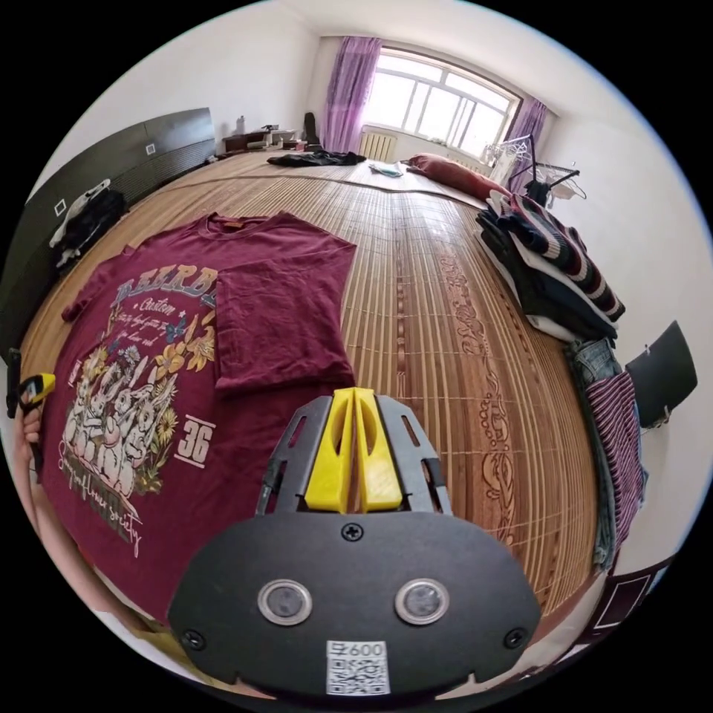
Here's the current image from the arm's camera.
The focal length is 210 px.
which one is more distant pixel (x=322, y=292) or pixel (x=284, y=407) -> The more distant is pixel (x=322, y=292).
How much distance separates the camera from pixel (x=350, y=325)? Give it in cm. -> I'd estimate 31.4 cm.
What's the spatial distance between pixel (x=318, y=217) and pixel (x=350, y=325)? Give it in cm. -> About 38.9 cm apart.
How far does the camera sit from pixel (x=178, y=465)? Give it in cm. -> Depth: 17.5 cm.
Estimate, in the real 3D scene, the distance from pixel (x=284, y=407) to pixel (x=376, y=260). Give it in cm. -> Straight line: 35.1 cm.
